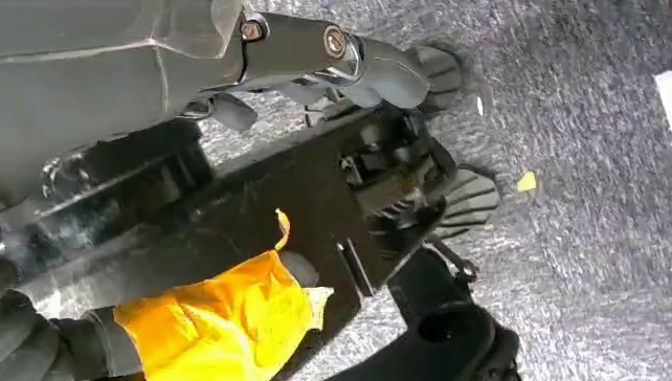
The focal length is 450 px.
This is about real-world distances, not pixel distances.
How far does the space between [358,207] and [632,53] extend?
437mm

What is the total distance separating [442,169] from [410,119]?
0.03 meters

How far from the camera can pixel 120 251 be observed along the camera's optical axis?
150 millimetres

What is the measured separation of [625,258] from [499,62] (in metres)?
0.29

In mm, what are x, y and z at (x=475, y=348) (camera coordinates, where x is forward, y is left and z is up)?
(278, -87, -98)

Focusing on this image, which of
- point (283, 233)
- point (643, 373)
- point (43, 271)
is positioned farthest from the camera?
point (643, 373)

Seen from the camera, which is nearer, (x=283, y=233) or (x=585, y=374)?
(x=283, y=233)

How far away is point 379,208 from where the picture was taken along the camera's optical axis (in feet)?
0.74

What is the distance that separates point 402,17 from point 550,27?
0.16 meters

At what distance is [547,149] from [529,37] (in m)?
0.13

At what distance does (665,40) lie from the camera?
1.573 feet

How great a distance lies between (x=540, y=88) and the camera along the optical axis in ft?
1.75

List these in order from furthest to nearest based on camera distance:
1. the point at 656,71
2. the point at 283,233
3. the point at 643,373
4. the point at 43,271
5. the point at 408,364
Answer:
the point at 643,373
the point at 656,71
the point at 408,364
the point at 283,233
the point at 43,271

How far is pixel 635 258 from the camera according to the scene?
1.865ft

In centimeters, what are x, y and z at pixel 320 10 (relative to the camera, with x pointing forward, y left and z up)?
(58.1, 2.1, 22.7)

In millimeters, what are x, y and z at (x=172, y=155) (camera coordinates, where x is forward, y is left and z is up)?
(171, 64, 13)

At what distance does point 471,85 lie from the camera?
1.826 feet

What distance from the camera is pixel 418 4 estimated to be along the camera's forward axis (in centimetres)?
54.4

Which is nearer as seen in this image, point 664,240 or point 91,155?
point 91,155

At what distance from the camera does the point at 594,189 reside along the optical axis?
55.6cm

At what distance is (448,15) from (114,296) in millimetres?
502

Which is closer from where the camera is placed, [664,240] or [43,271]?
[43,271]

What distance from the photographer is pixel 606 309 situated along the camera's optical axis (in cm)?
60.6
